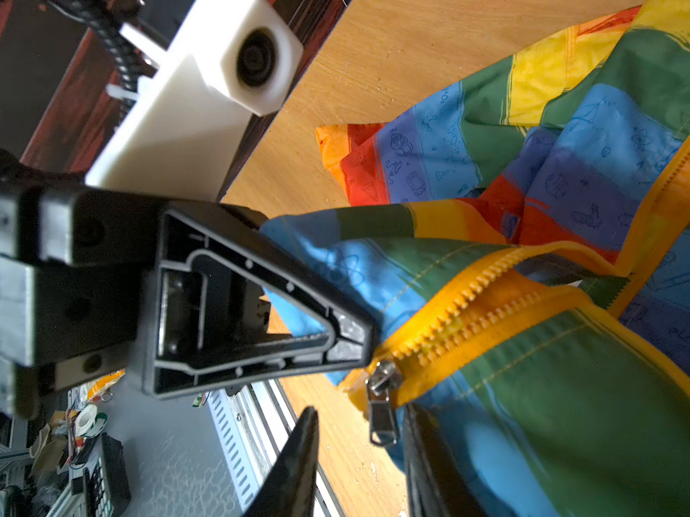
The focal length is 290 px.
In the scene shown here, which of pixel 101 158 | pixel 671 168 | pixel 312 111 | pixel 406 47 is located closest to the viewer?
pixel 101 158

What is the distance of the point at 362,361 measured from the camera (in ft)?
0.31

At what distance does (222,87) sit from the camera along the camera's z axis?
10.8 centimetres

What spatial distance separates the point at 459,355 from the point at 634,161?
0.855 ft

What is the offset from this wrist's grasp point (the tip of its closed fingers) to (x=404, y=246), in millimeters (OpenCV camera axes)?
(20, -54, 12)

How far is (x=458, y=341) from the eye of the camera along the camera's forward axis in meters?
0.09

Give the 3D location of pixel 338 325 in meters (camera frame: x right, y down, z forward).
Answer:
(-0.002, 0.021, 0.098)

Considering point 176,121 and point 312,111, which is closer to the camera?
point 176,121

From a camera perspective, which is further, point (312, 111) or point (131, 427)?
point (131, 427)

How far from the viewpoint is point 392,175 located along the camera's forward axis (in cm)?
36.7

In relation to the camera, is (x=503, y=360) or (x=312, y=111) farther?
(x=312, y=111)

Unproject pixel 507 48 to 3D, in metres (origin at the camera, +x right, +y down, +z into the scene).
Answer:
(0.197, -0.238, 0.340)

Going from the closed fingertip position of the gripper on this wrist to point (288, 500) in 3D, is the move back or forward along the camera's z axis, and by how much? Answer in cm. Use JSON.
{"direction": "back", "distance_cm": 3.4}

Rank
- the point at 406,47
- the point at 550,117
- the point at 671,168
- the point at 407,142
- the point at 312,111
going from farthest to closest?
the point at 312,111, the point at 406,47, the point at 407,142, the point at 550,117, the point at 671,168

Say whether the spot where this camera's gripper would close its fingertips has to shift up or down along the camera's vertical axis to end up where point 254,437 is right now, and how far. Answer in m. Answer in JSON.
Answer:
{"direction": "down", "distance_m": 0.181}

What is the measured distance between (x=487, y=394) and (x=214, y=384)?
92 millimetres

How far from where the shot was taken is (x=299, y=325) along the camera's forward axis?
10.8 centimetres

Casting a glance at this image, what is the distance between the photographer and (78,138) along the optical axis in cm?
49.8

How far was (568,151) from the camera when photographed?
0.24 m

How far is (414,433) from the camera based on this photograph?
7.3 centimetres

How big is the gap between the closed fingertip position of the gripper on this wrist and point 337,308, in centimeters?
3.4

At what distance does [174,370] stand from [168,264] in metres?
0.04

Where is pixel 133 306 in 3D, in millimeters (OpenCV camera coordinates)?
(-80, 17, 112)

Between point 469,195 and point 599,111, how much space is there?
0.382 feet

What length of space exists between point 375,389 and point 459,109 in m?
0.35

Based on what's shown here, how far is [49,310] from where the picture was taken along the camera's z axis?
9.0 centimetres

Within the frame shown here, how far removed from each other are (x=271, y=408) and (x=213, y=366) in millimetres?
342
